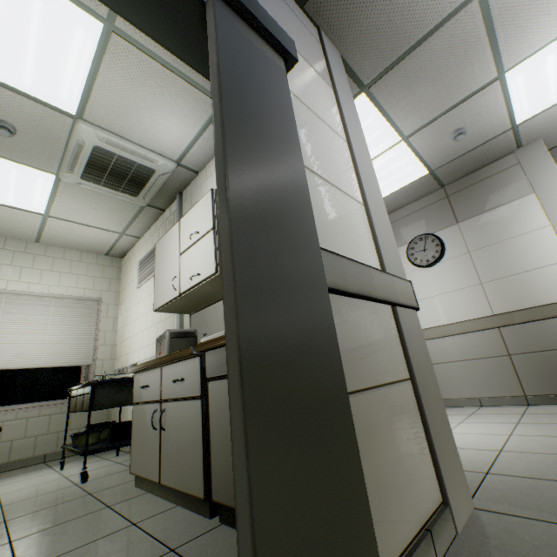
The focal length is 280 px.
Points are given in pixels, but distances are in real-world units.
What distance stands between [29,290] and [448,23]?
6.18 meters

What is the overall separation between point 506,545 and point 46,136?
4.43 metres

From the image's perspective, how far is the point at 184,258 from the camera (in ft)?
8.48

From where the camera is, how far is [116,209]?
4066 millimetres

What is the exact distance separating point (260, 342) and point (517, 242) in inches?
180

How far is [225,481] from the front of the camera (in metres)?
1.46

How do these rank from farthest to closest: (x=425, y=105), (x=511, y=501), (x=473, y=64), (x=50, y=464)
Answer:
1. (x=50, y=464)
2. (x=425, y=105)
3. (x=473, y=64)
4. (x=511, y=501)

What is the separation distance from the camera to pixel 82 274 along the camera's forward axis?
4961 mm

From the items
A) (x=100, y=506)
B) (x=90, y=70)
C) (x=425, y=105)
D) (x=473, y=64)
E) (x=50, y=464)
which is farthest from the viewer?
(x=50, y=464)

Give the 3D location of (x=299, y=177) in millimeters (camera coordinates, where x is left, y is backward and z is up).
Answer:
(-83, -1084, 391)

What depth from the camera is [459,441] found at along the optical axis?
2.37 metres

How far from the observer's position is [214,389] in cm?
166

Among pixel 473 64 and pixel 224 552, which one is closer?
pixel 224 552

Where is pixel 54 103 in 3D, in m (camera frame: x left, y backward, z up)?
(2.05, -2.54, 1.60)

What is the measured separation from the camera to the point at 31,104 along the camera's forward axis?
2533mm

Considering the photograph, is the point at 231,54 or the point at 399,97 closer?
the point at 231,54

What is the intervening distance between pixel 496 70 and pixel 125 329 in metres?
5.95

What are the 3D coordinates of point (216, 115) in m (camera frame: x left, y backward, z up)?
(0.20, -0.89, 0.52)

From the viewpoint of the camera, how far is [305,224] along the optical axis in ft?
3.27

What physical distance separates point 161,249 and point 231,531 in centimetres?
249

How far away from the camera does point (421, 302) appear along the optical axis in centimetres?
454

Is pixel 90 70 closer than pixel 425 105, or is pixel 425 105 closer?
pixel 90 70

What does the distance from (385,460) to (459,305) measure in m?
3.92
